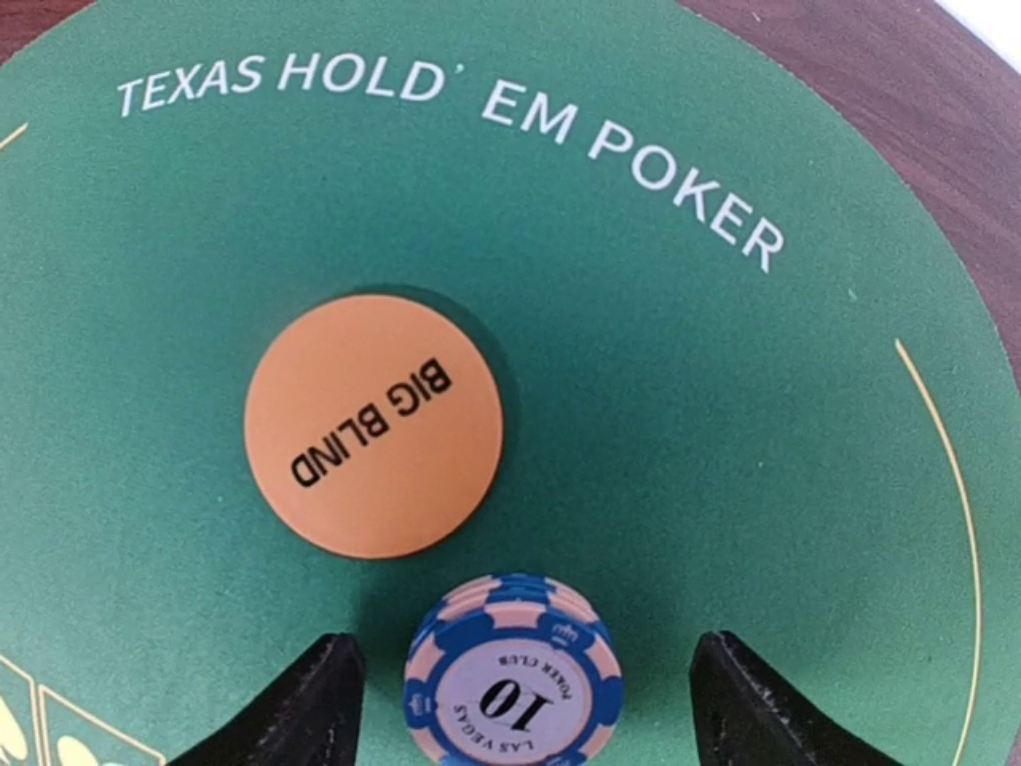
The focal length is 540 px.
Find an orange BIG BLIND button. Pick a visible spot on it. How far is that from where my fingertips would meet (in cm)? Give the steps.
Where the fingertips would meet: pixel (527, 669), depth ≈ 9.2 cm
Orange BIG BLIND button: pixel (374, 415), depth ≈ 9.7 cm
Forward = object depth − fingertip depth = 9.7 − 9.2 = 0.5 cm
Right of the fingertips ≈ -2.8 cm
Down from the fingertips ≈ -4.8 cm
Straight-line distance = √(forward² + right² + down²) = √(0.5² + (-2.8)² + (-4.8)²) = 5.6 cm
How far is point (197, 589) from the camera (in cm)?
9.4
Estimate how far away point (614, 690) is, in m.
0.086
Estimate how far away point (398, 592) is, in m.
0.097
